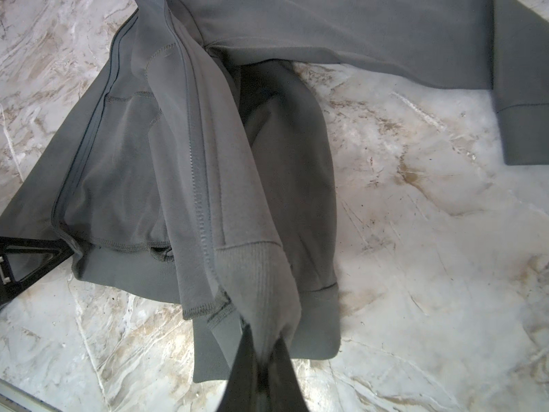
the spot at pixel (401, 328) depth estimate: 22.9 centimetres
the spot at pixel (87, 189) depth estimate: 30.9 centimetres
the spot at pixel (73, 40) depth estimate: 39.0 centimetres
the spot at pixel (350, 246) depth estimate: 25.2 centimetres
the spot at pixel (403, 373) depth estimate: 22.2 centimetres
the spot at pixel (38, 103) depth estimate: 37.3 centimetres
